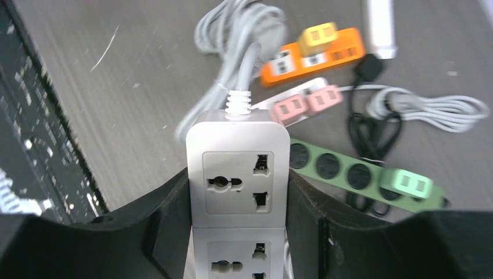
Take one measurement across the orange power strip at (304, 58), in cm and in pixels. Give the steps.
Real size ≈ 16.1 cm
Endpoints: (261, 71), (361, 41)
Apparent size = √((361 - 261)² + (71 - 41)²) = 104 px
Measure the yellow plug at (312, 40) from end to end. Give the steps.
Real size ≈ 5.1 cm
Endpoints: (298, 44), (336, 34)
Apparent size = √((336 - 298)² + (44 - 34)²) = 39 px
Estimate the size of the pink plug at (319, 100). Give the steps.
Real size ≈ 4.5 cm
Endpoints: (308, 106), (338, 91)
Apparent size = √((338 - 308)² + (106 - 91)²) = 34 px
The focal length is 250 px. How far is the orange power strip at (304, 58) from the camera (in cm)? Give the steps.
Distance from the camera = focal length × real size / apparent size = 250 × 16.1 / 104 = 38.7 cm
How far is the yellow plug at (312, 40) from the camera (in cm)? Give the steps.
Distance from the camera = focal length × real size / apparent size = 250 × 5.1 / 39 = 32.7 cm
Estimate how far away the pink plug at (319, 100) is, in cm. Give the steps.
Distance from the camera = focal length × real size / apparent size = 250 × 4.5 / 34 = 33.1 cm
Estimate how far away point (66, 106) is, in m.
0.38
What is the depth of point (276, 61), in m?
0.37
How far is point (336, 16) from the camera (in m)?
0.41
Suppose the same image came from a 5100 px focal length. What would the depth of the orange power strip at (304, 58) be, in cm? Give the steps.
Distance from the camera = focal length × real size / apparent size = 5100 × 16.1 / 104 = 789.5 cm
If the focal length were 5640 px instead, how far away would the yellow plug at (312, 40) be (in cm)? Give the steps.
Distance from the camera = focal length × real size / apparent size = 5640 × 5.1 / 39 = 737.5 cm
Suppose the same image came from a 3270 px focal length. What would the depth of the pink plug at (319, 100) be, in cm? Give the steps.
Distance from the camera = focal length × real size / apparent size = 3270 × 4.5 / 34 = 432.8 cm
